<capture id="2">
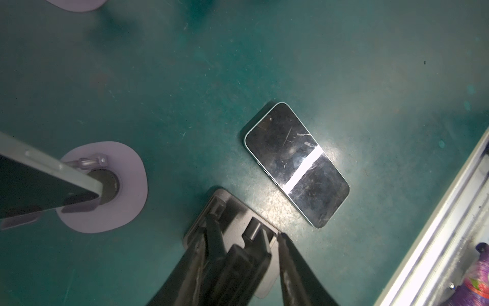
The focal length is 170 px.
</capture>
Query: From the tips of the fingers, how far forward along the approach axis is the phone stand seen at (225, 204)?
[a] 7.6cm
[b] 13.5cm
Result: [a] 7.6cm
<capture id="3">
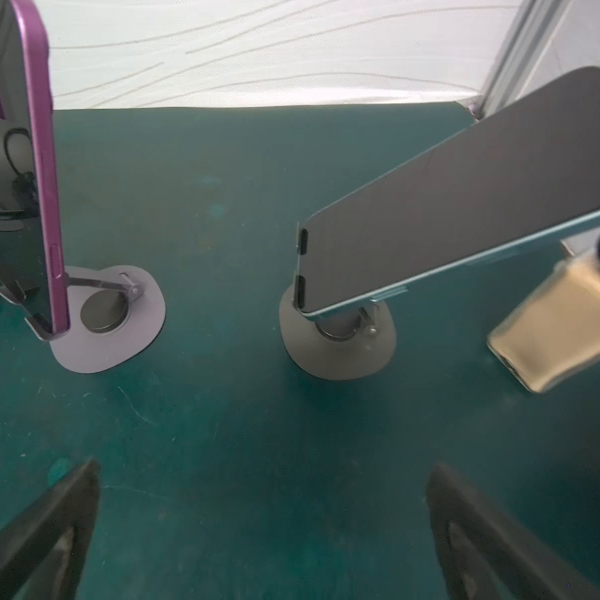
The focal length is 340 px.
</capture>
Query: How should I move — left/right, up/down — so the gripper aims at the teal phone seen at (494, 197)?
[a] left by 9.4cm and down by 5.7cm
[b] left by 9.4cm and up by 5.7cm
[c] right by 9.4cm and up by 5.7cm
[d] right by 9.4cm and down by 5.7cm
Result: [c] right by 9.4cm and up by 5.7cm
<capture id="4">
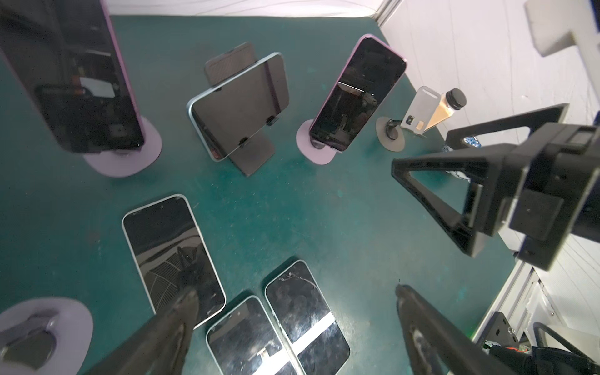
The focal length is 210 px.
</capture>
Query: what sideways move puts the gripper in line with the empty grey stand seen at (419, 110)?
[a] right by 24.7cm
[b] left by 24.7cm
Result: [a] right by 24.7cm
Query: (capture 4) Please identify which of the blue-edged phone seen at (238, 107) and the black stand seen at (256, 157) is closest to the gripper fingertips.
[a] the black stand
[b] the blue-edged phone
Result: [b] the blue-edged phone
